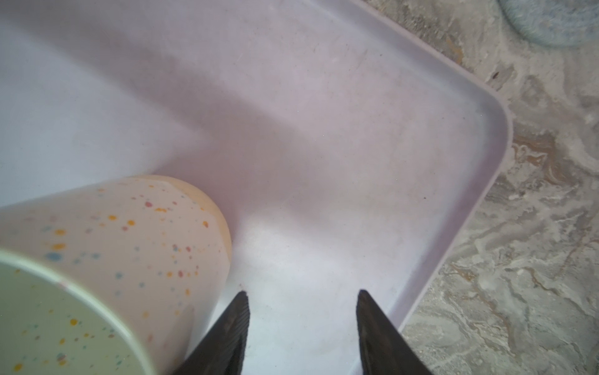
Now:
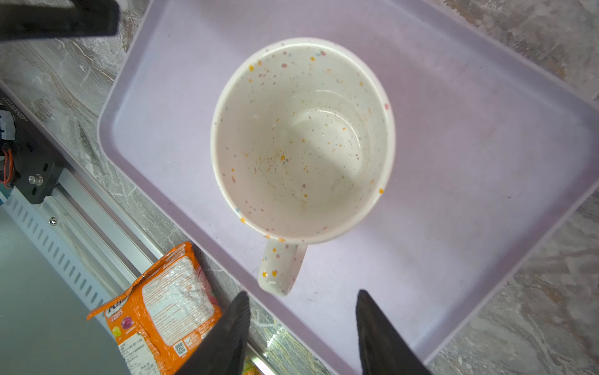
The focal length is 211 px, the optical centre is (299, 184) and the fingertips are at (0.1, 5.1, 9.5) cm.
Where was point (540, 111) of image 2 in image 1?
[442, 101]
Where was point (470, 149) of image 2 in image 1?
[383, 155]
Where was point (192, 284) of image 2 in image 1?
out of view
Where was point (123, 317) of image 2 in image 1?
out of view
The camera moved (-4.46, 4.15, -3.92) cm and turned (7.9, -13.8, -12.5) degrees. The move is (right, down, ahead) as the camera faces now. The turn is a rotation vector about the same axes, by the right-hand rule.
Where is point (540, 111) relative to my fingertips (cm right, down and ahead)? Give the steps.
In image 1: (442, 101)
Lens distortion: small
Without the rotation = (442, 101) rotated by (-7.9, 13.8, 12.5) degrees = (540, 162)
Parallax in y = 162 − 111 = 51 px
Pixels from centre = 162 − 184 = -22 px
Depth = (focal length × move down − pixels from centre × move ahead) ÷ parallax = (211 × 4.15 − (-22) × (-3.92)) ÷ 51 = (875.65 − 86.24) ÷ 51 = 789.41 ÷ 51 = 15.5 cm
Right of the camera ≈ 17.8 cm
Down from the camera ≈ -5.0 cm
From the fingertips = (right, down, depth) − fingertips = (17.8, -5.0, 15.5) − (0.1, 5.1, 9.5) = (17.7, -10.1, 6.0) cm
Would the fingertips close on that exact spot? no
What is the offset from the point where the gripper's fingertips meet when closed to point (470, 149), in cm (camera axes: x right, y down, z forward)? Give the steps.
In image 1: (383, 155)
Lens distortion: small
Without the rotation = (383, 155) rotated by (-7.9, 13.8, 12.5) degrees = (451, 210)
Parallax in y = 210 − 149 = 61 px
Pixels from centre = 210 − 184 = 26 px
Depth = (focal length × move down − pixels from centre × move ahead) ÷ parallax = (211 × 4.15 − 26 × (-3.92)) ÷ 61 = (875.65 − (-101.92)) ÷ 61 = 977.57 ÷ 61 = 16.0 cm
Right of the camera ≈ 13.0 cm
Down from the camera ≈ -2.4 cm
From the fingertips = (right, down, depth) − fingertips = (13.0, -2.4, 16.0) − (0.1, 5.1, 9.5) = (12.9, -7.5, 6.5) cm
Would the fingertips close on that exact spot? no
